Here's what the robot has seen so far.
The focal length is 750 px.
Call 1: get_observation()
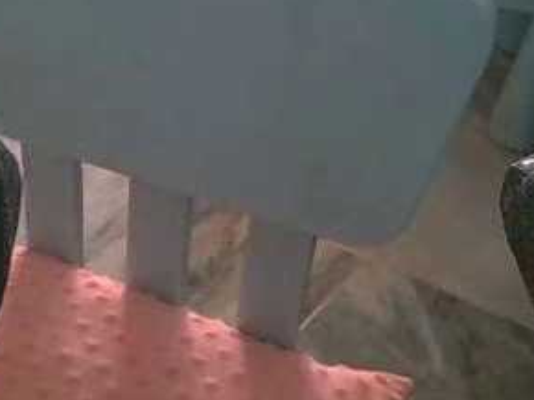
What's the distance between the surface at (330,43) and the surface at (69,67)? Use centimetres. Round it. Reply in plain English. 18 cm
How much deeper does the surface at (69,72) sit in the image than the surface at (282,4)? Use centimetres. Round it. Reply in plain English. That's about 7 cm.
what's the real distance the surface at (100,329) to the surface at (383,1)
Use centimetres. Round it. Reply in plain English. Estimated: 30 cm.
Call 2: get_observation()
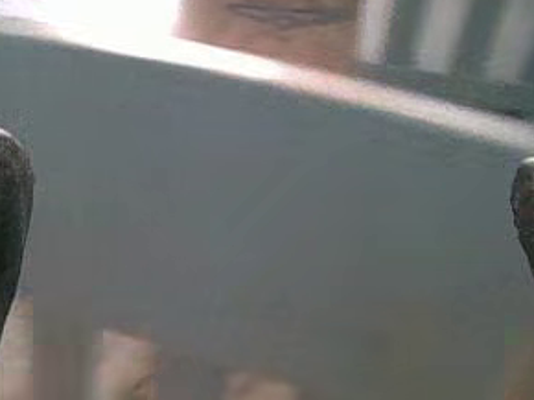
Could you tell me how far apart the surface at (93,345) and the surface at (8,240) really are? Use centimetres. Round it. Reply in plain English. Around 44 cm.
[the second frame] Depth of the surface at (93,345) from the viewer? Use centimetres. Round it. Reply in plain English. Depth: 51 cm.
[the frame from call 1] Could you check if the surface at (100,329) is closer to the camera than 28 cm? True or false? False.
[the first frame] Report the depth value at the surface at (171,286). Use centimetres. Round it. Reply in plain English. Approximately 57 cm.
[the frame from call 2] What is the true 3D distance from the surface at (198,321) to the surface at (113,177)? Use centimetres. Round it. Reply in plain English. Around 10 cm, point to point.
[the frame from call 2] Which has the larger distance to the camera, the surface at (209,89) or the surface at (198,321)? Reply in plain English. That would be the surface at (198,321).
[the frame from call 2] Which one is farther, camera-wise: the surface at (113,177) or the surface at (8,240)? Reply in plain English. The surface at (113,177) is more distant.
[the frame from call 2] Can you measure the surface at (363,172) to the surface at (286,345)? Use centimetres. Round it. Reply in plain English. 13 cm or so.
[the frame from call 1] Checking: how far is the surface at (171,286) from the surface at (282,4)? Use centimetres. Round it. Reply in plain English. roughly 25 cm
